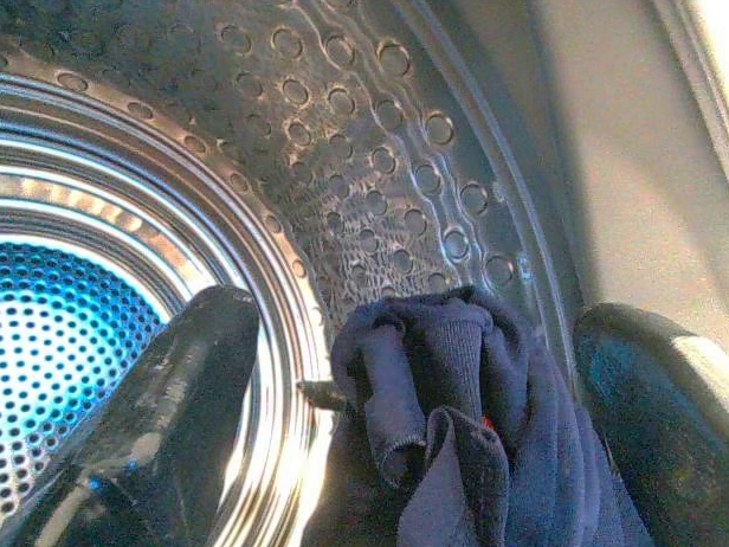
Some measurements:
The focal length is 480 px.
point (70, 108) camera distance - 44.6 cm
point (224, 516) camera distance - 49.9 cm
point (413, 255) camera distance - 40.2 cm
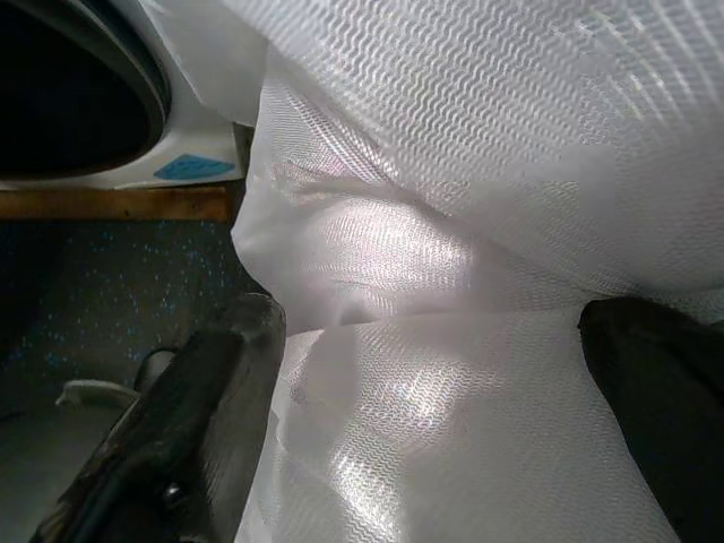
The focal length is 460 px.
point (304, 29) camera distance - 6.5 cm
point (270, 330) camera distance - 8.6 cm
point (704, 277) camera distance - 8.4 cm
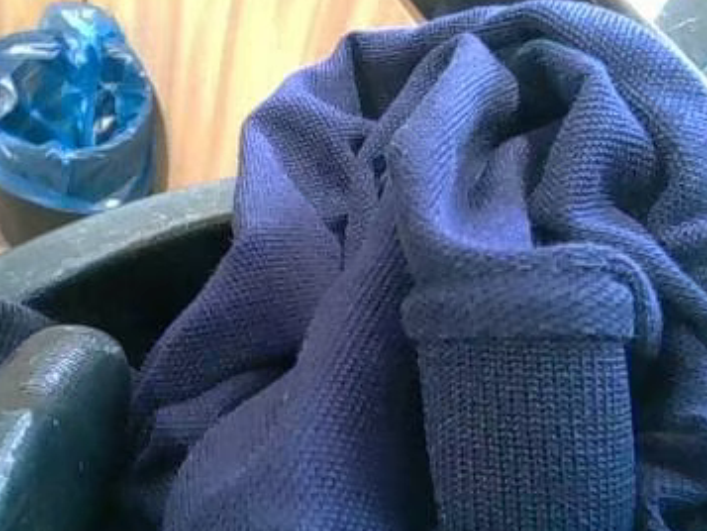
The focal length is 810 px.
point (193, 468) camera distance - 7.8 cm
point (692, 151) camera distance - 8.9 cm
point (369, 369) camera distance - 7.4 cm
